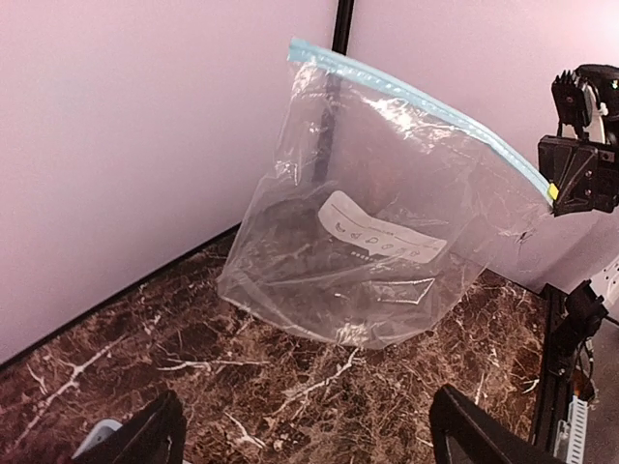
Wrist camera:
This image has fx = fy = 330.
depth margin the spot at [150, 245] over the spot at [129, 56]	190 millimeters
shallower of the spot at [224, 188] and the spot at [74, 450]	the spot at [74, 450]
the spot at [81, 359] depth (from camera)	412 millimeters
d(the spot at [450, 99], the spot at [129, 56])	673 millimeters
the spot at [450, 99] camera distance	685 millimeters
